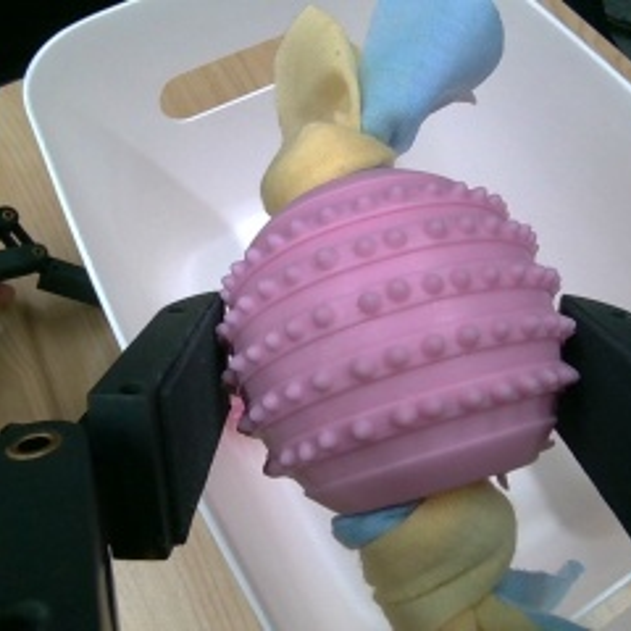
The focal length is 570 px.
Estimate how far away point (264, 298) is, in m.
0.077
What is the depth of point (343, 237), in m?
0.075
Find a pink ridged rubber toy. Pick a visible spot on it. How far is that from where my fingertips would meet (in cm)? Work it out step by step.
Where the fingertips would meet: pixel (388, 348), depth ≈ 11.2 cm
Pink ridged rubber toy: pixel (395, 332), depth ≈ 6.9 cm
Forward = object depth − fingertip depth = 6.9 − 11.2 = -4.3 cm
Right of the fingertips ≈ -0.3 cm
Down from the fingertips ≈ -0.4 cm
Total distance = √(forward² + right² + down²) = √((-4.3)² + (-0.3)² + (-0.4)²) = 4.3 cm
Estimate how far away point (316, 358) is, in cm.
7.1
